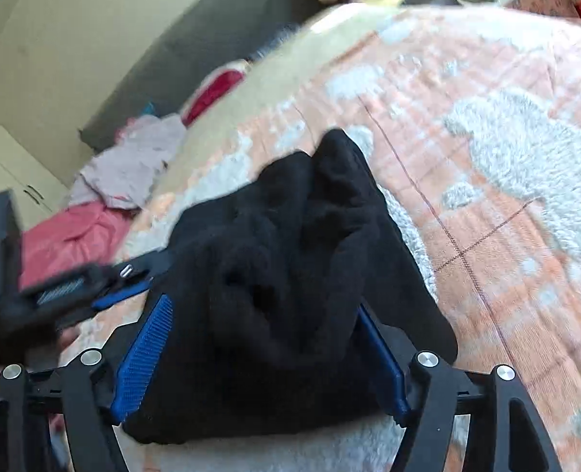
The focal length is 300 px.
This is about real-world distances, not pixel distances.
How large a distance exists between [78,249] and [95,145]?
1.792 metres

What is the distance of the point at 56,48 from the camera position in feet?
4.976

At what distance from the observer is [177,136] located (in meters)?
1.316

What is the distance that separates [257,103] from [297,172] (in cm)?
62.2

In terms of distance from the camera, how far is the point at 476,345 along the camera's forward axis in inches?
4.38

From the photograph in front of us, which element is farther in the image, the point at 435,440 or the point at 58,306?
the point at 58,306

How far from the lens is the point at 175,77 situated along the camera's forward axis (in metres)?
1.724

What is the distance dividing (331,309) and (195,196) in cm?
48.0

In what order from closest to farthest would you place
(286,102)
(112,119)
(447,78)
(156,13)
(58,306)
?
(58,306), (447,78), (286,102), (156,13), (112,119)

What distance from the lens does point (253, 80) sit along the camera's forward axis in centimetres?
105.4

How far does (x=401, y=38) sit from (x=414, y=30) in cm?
3.0

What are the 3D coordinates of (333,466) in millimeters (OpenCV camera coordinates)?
(26, 118, 117)

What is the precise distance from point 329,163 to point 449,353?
143mm

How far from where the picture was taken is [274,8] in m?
1.467

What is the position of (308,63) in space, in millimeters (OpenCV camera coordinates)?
(58, -447, 684)

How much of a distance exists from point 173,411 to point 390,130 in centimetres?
28.9

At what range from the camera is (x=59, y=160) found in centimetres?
214.0

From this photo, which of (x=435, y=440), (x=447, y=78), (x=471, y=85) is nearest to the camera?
(x=435, y=440)

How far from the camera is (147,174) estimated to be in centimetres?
94.6

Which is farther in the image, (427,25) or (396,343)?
(427,25)

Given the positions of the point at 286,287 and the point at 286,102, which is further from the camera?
the point at 286,102

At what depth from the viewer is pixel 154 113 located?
5.959ft

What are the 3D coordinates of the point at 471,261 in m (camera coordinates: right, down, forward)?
(0.097, 0.015, 0.137)
